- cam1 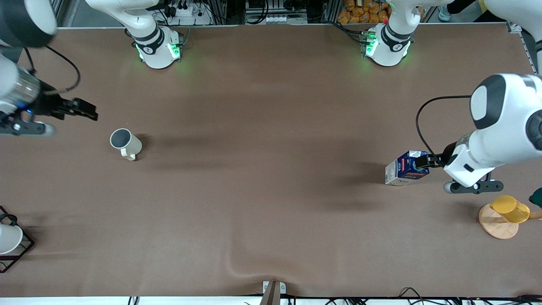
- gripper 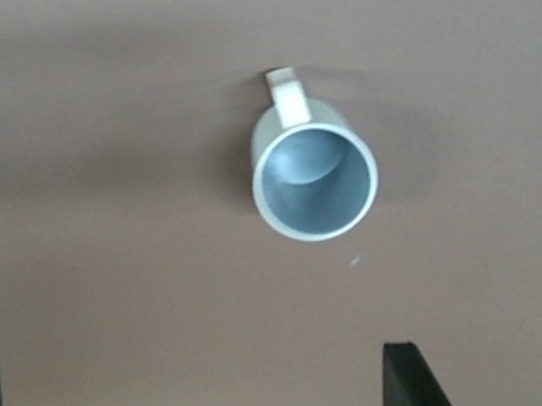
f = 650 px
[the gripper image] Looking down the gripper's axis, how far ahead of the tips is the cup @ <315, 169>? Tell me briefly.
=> Approx. 344 mm.
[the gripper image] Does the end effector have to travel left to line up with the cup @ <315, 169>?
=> no
